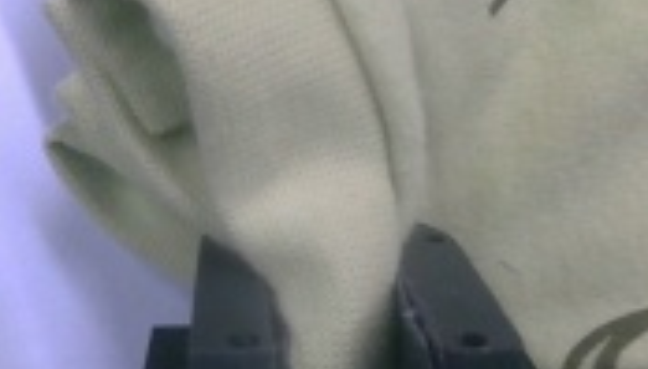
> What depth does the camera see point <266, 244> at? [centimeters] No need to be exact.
~9 cm
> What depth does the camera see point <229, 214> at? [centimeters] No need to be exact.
~9 cm
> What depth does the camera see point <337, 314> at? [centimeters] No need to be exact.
~9 cm
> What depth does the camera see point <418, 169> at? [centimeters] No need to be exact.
~10 cm
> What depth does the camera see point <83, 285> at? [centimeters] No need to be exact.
~12 cm
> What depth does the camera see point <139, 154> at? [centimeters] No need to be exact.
~9 cm
